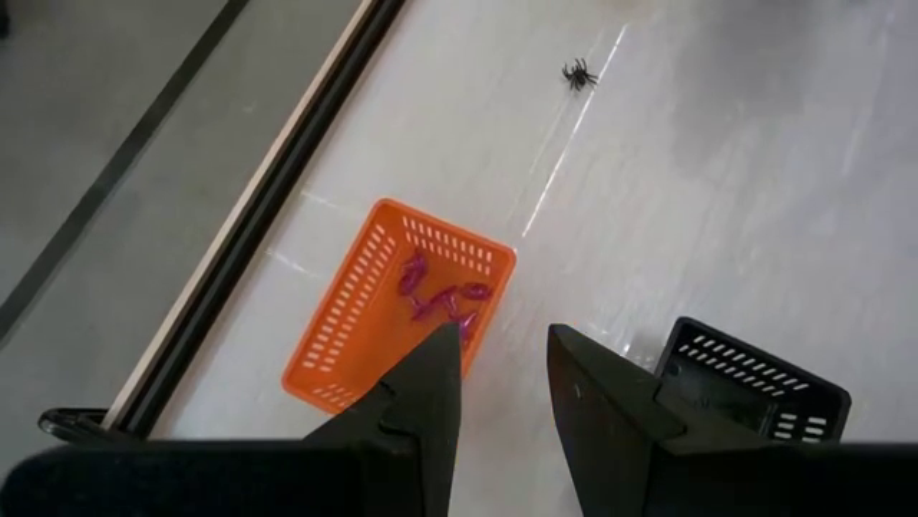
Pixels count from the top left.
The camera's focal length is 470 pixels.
Between the orange basket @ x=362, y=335 and the black spider, my fingertips are closest to the orange basket.
